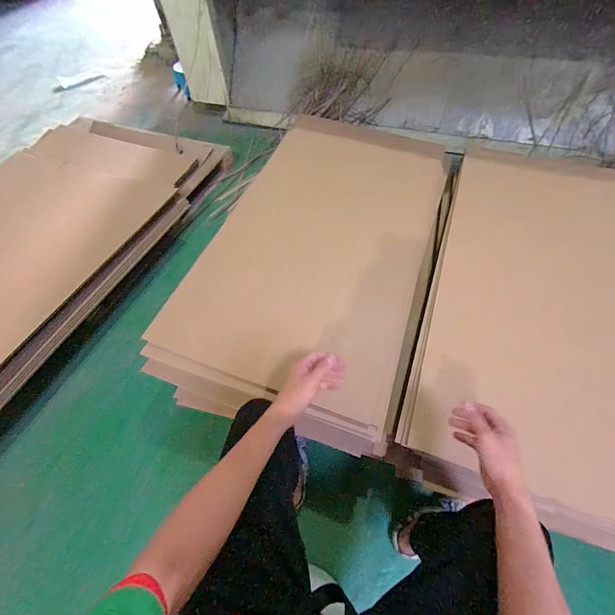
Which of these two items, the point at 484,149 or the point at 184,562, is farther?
the point at 484,149

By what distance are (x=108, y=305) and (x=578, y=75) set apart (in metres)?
2.225

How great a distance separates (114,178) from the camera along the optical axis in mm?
1666

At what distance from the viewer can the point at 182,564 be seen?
353 mm

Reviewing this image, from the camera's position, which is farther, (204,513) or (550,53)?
(550,53)

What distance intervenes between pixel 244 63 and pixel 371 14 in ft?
2.340

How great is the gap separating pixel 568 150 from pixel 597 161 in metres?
0.133

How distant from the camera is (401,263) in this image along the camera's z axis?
100.1 centimetres

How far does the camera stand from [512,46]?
1.361 meters

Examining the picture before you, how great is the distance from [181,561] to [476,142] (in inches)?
78.98

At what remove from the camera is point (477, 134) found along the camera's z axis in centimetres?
159.7

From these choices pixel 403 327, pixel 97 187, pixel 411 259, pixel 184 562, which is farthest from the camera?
pixel 97 187

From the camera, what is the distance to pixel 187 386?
40.63 inches

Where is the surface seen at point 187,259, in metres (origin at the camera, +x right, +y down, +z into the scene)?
(-0.576, -0.229, 1.478)

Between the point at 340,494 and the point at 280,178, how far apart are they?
44.12 inches

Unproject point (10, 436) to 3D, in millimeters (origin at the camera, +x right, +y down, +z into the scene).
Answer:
(-949, 412, 985)

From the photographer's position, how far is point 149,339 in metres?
0.870

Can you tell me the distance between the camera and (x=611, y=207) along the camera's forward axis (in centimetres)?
109.2

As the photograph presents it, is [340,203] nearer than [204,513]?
No

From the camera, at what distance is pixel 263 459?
45.4 cm

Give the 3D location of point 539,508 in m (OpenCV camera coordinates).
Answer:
(0.515, 0.446, 0.685)

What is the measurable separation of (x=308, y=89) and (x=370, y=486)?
1.941m

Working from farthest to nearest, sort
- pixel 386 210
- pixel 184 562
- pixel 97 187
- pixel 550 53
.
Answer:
pixel 97 187
pixel 550 53
pixel 386 210
pixel 184 562
